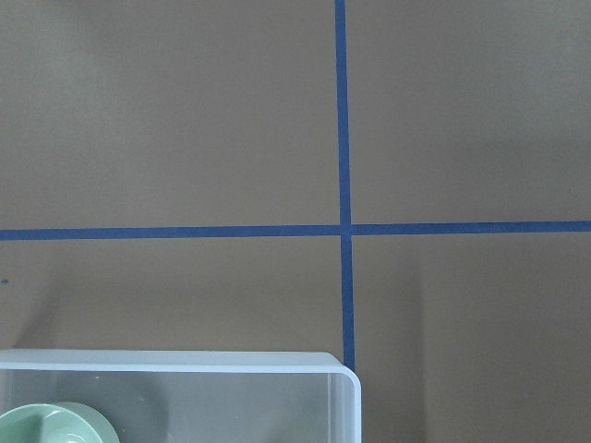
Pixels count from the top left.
(1) I want to know how far pixel (x=470, y=196) is from the camera.
Solution: 15.4 inches
(2) I want to know how far pixel (x=584, y=65) is from the camera.
Solution: 15.8 inches
(3) I want to know how far pixel (x=191, y=58) is from the camera.
Solution: 16.4 inches
(4) I want to know how far pixel (x=342, y=344) is from the camera.
Solution: 15.0 inches
(5) I want to know how far pixel (x=234, y=110) is from the camera.
Solution: 16.1 inches
